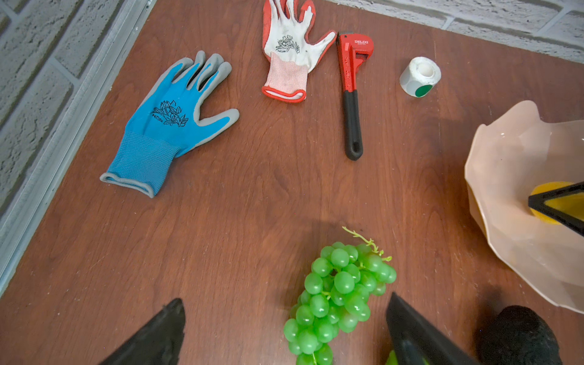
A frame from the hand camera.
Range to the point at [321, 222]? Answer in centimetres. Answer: About 27.3 cm
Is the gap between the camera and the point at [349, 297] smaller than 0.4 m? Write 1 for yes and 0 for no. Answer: 1
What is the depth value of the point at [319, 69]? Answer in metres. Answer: About 0.349 m
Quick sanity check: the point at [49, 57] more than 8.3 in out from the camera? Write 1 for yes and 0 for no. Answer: 1
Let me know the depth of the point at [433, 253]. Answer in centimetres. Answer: About 27.5 cm
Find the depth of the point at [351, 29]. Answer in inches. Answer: About 15.1 in
